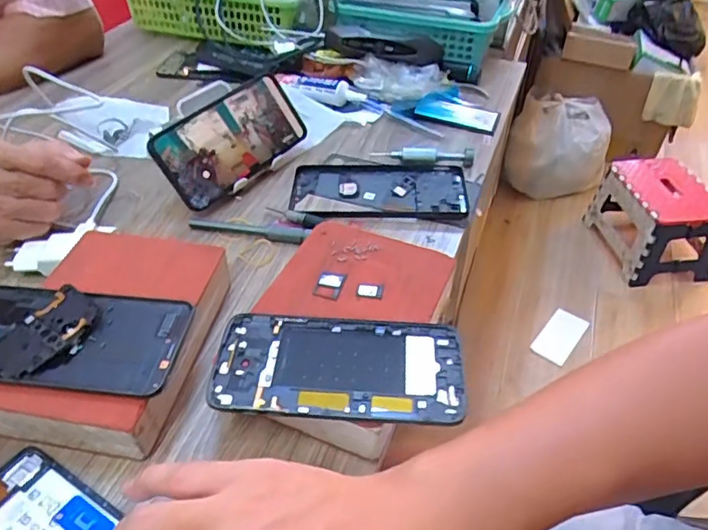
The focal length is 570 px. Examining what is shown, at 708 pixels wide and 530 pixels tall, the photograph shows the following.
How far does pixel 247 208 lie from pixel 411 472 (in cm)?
32.4

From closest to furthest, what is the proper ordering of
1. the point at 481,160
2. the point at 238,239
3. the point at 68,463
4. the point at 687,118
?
the point at 68,463
the point at 238,239
the point at 481,160
the point at 687,118

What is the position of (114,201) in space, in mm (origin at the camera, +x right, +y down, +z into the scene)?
(-234, -62, 561)

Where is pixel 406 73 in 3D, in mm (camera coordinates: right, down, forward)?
(63, -233, 698)

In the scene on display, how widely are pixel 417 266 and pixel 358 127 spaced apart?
0.28 m

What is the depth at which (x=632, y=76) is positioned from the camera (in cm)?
169.1

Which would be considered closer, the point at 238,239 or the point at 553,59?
the point at 238,239

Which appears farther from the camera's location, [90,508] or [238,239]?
[238,239]

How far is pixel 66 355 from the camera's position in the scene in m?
0.36

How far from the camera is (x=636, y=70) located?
1.68 meters

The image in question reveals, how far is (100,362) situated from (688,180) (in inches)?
61.57

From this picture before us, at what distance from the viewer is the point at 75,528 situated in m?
0.32

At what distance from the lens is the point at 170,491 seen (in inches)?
11.00

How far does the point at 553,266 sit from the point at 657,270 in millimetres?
251

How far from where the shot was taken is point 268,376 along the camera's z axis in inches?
13.72

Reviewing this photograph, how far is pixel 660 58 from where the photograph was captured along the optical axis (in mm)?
1699

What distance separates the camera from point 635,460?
0.997 feet

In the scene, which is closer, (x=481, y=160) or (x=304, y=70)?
(x=481, y=160)

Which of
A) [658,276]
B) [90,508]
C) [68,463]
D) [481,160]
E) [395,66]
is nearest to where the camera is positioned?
[90,508]

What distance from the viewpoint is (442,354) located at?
0.36 meters

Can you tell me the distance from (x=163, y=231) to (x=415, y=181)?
0.24 meters

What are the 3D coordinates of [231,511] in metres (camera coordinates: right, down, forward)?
(-0.056, 0.113, 0.262)

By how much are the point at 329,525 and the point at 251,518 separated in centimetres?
3.5
